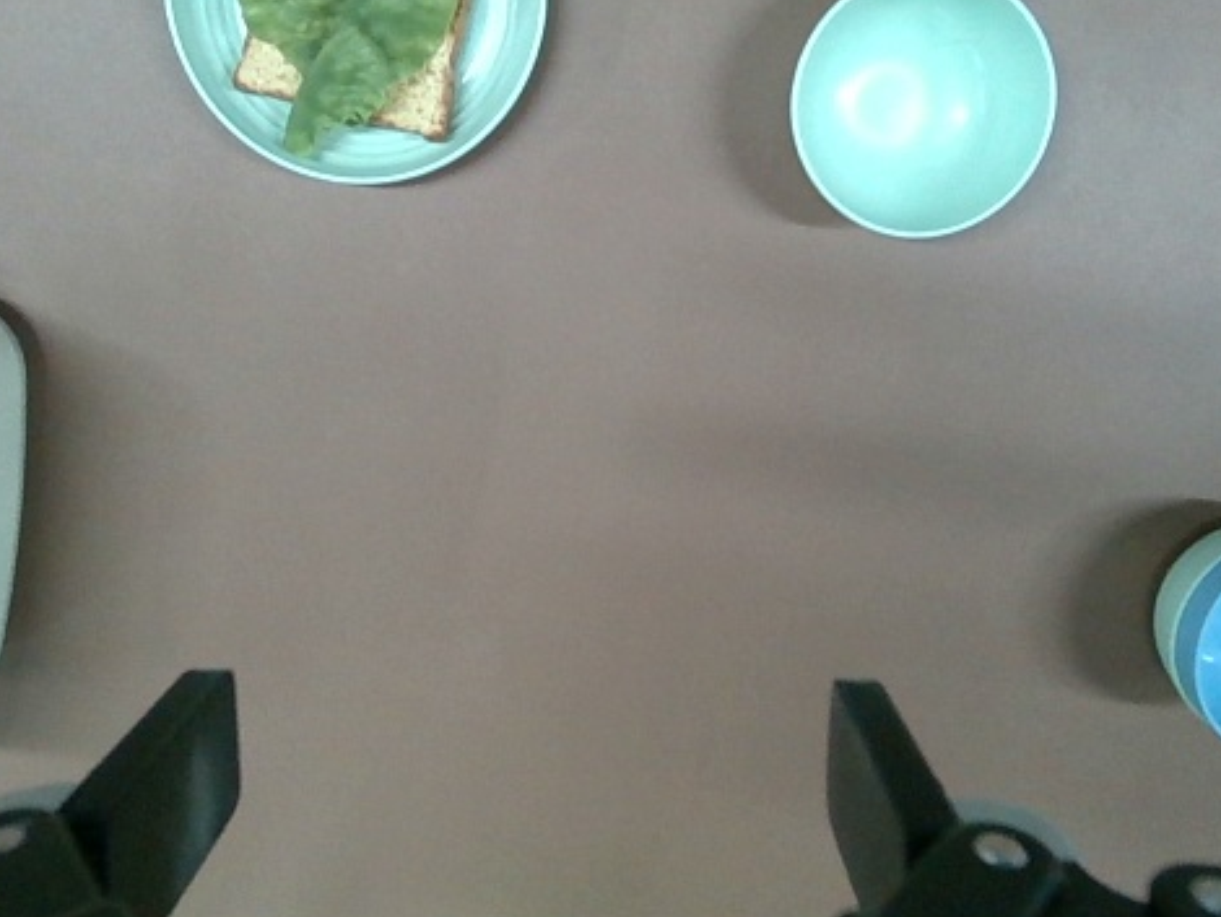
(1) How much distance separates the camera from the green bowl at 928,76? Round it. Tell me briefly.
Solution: 54 centimetres from the camera.
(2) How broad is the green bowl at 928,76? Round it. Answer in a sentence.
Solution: I'd say 13 centimetres.
